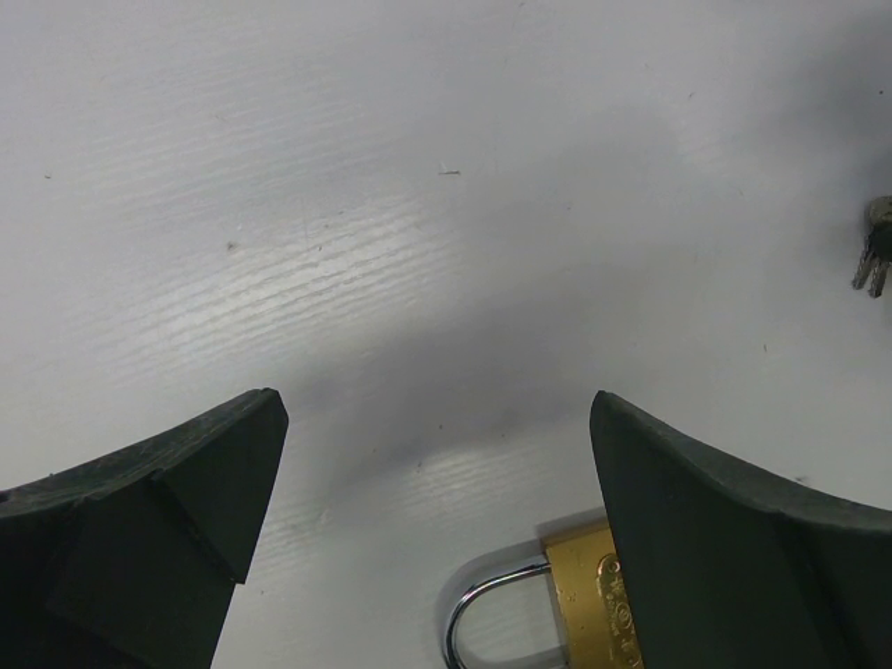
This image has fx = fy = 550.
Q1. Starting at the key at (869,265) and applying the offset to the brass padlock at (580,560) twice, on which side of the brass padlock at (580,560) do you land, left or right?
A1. left

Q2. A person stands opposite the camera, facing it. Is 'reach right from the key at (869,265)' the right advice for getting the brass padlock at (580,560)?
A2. yes

